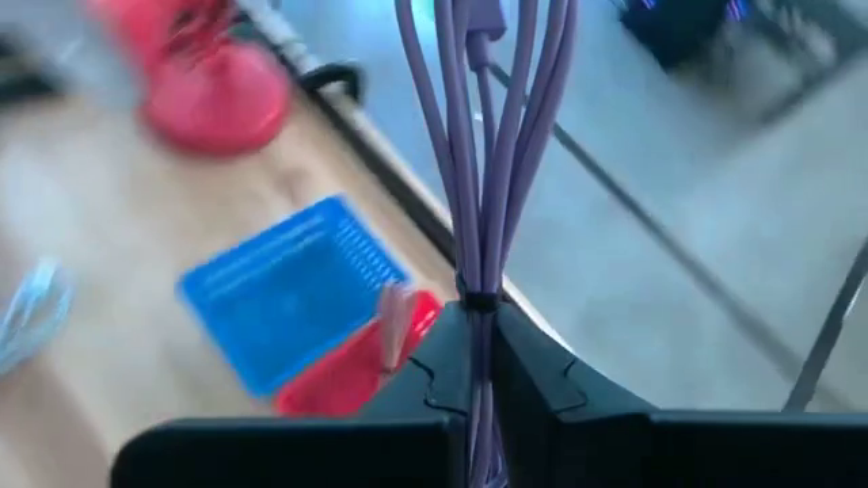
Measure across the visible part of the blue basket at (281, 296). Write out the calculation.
Physical span ~ 15.0 cm
Opposite edges: (217, 341), (370, 236)
Span in pixels = sqrt((370 - 217)**2 + (341 - 236)**2) = 186 px
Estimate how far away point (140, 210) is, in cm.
40.3
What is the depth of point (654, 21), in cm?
238.9
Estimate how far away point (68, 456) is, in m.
0.311
